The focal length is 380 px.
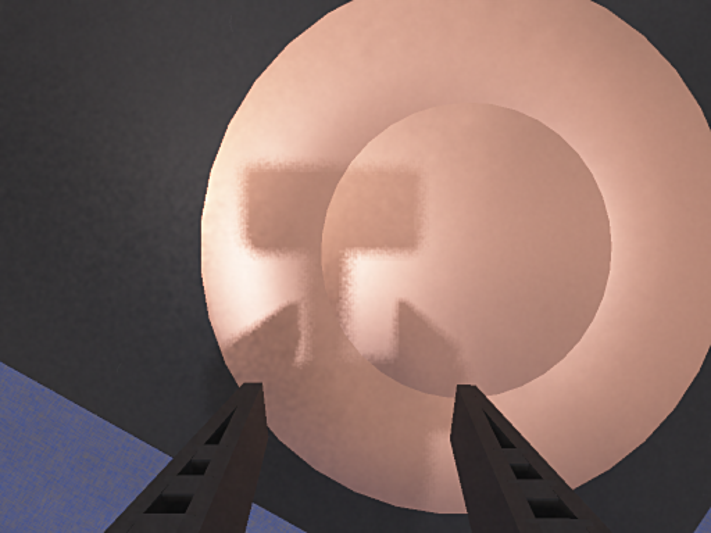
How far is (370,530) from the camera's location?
8.14 inches

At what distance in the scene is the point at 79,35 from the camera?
0.600 feet

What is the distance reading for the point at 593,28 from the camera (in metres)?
0.183

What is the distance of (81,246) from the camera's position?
18.9cm

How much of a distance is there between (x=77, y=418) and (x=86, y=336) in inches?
35.65

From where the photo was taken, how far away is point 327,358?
0.627 feet

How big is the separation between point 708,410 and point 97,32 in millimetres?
380

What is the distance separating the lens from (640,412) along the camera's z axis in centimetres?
19.7

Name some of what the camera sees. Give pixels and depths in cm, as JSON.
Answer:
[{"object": "plate", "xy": [461, 238], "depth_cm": 19.6}]

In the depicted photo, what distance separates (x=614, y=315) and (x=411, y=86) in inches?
6.26

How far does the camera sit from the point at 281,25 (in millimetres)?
188

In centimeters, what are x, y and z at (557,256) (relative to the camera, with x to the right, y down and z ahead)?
(10.6, -0.5, 19.9)

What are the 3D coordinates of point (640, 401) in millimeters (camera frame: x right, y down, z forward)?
(149, 71, 197)

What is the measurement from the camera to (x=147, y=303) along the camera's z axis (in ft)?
0.632

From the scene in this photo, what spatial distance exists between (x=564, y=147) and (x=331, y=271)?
5.37 inches
